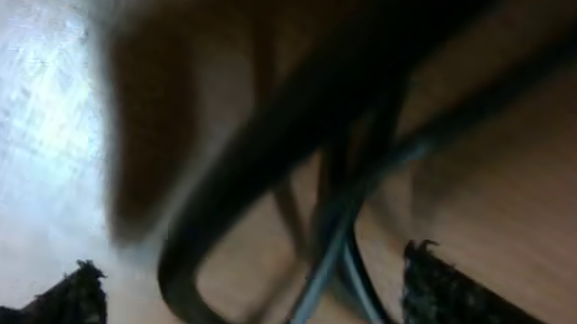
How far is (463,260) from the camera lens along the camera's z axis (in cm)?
13.0

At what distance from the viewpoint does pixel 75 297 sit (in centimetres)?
7.2

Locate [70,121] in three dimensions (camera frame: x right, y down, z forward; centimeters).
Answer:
(-4.8, -0.9, 8.4)

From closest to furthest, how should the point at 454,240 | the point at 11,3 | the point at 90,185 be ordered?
the point at 11,3 < the point at 90,185 < the point at 454,240

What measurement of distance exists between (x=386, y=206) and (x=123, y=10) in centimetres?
8.1

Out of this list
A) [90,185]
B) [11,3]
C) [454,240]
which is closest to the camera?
[11,3]

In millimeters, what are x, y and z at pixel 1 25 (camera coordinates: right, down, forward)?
(-55, -26, 71)

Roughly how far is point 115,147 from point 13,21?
0.107 ft

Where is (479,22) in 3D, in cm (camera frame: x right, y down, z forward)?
(4.0, -2.9, 8.8)

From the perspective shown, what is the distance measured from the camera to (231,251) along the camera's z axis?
113 mm

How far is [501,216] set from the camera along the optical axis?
0.401ft

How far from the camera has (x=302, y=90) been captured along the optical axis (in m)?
0.09

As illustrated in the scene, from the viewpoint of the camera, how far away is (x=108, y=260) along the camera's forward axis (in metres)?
0.11

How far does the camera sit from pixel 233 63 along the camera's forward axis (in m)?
0.08

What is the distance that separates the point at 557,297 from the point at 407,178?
3.27 inches

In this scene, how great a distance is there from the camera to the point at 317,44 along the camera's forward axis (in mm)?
84

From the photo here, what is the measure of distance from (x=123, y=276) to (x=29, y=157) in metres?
0.04

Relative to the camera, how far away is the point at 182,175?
9.6cm

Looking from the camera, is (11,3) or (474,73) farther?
(474,73)

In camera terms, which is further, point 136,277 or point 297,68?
point 136,277

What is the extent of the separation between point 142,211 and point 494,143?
0.09 metres

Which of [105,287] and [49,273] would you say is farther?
[49,273]

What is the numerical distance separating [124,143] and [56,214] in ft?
0.09
